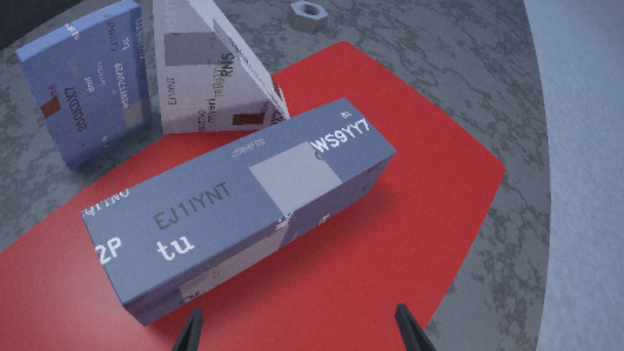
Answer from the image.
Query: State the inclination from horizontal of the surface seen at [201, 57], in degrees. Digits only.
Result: 90
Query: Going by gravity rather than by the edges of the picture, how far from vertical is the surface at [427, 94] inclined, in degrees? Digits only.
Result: 90
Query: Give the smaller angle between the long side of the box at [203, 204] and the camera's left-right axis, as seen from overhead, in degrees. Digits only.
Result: 39
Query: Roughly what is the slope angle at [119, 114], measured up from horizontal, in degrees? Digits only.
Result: 90
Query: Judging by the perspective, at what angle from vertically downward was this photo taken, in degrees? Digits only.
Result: 38
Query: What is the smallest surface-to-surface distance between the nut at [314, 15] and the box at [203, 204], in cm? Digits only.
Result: 16.1
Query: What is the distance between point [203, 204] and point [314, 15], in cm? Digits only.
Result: 27.4
